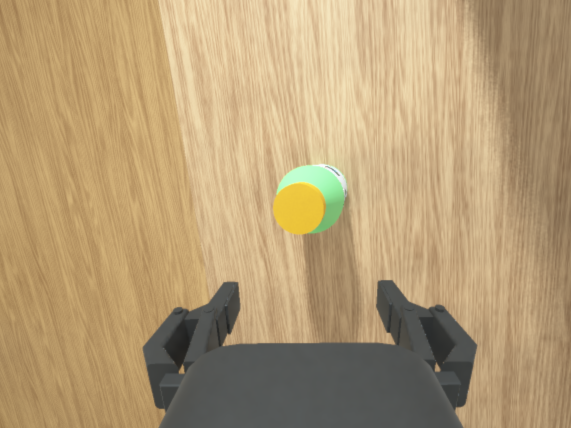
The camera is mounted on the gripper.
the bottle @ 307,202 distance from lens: 16.6cm
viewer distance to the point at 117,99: 111.2cm
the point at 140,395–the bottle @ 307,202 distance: 160.6cm
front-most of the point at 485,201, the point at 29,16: the point at 485,201
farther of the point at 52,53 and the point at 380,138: the point at 52,53
